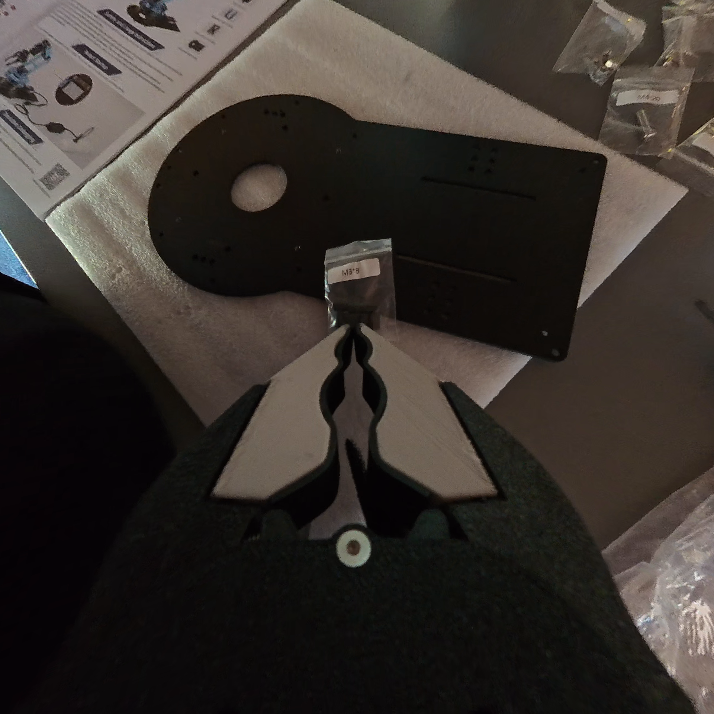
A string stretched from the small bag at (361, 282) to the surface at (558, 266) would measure 10.8 centimetres.
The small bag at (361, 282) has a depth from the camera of 16.5 centimetres.
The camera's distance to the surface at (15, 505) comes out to 11.5 centimetres.
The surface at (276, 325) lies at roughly 17.9 centimetres from the camera.
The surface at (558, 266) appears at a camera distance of 16.3 centimetres.
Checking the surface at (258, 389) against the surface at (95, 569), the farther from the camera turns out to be the surface at (95, 569).
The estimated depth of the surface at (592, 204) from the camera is 16.9 centimetres.
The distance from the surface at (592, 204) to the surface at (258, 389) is 20.4 centimetres.
